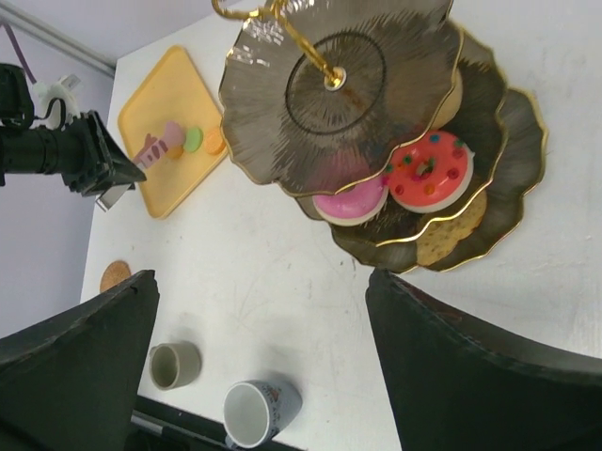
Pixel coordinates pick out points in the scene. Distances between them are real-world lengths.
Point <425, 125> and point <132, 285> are 17.7 centimeters apart.
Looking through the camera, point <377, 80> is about 26.3 centimeters away.
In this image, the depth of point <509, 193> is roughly 40.9 centimeters.
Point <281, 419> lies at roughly 45.3 centimeters from the camera.
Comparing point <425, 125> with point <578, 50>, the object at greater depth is point <578, 50>.
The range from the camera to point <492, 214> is 41.2 centimeters.
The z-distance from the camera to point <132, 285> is 11.9 centimeters.
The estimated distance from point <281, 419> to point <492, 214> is 31.2 centimeters.
